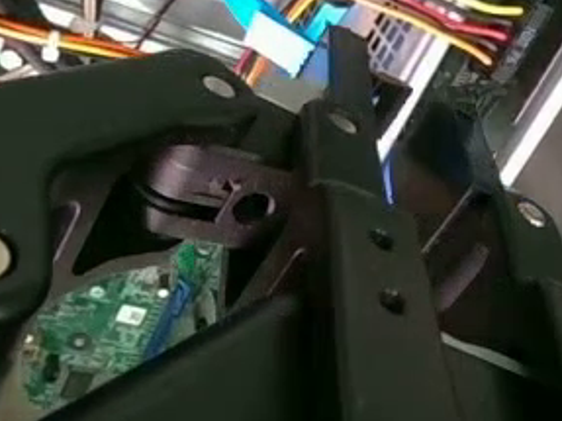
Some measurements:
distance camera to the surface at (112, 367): 43.3 cm.
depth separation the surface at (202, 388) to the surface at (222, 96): 3.7 cm.
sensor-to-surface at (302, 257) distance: 9.8 cm.
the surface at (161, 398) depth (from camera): 7.0 cm.
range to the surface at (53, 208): 8.6 cm.
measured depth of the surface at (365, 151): 11.5 cm.
